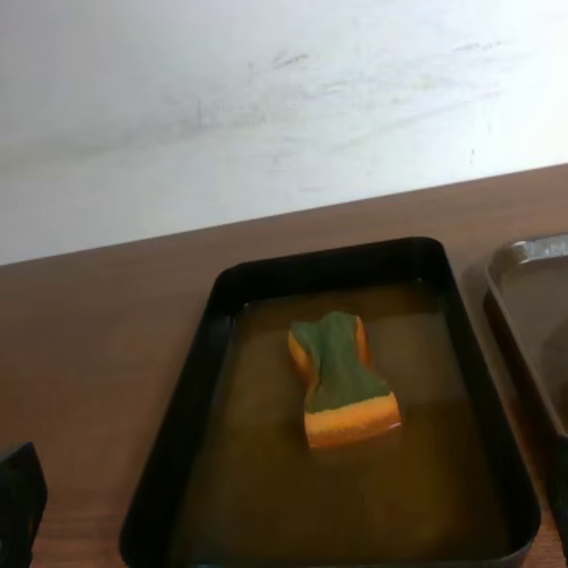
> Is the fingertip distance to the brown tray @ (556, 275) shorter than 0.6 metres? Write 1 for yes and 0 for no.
1
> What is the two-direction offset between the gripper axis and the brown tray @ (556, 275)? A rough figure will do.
0.20 metres right / 0.10 metres down
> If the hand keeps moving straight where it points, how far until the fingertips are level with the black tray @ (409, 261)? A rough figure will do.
0.32 metres
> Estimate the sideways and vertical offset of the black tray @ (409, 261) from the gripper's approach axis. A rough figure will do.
0.09 metres right / 0.10 metres down
